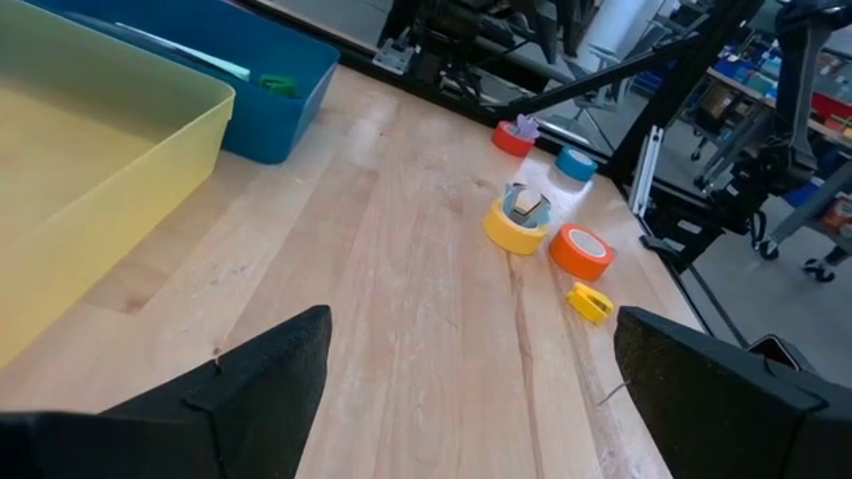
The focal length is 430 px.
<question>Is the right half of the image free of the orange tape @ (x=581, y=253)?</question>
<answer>No</answer>
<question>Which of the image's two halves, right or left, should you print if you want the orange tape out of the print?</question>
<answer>Left</answer>
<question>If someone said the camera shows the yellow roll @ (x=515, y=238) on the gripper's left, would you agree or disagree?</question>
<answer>Disagree</answer>
